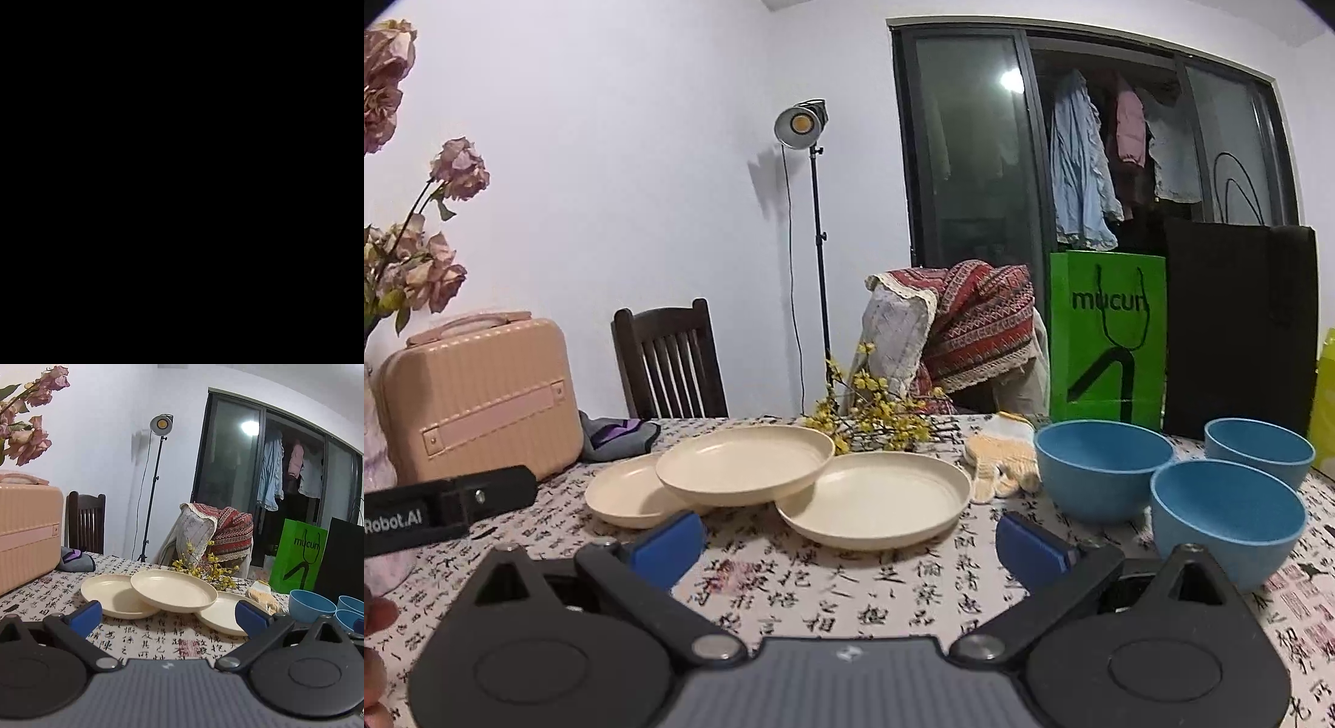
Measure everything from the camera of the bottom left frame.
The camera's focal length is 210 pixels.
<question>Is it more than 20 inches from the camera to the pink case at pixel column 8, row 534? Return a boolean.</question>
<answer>False</answer>
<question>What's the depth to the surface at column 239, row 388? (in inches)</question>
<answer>The depth is 71.8 inches.</answer>
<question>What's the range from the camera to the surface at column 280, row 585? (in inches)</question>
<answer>I'd say 28.1 inches.</answer>
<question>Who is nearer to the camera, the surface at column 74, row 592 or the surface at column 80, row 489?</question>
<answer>Looks like the surface at column 74, row 592.</answer>
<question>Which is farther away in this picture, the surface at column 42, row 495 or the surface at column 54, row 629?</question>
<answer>The farther one is the surface at column 42, row 495.</answer>
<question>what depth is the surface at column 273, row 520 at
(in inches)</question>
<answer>Somewhere near 137.1 inches.</answer>
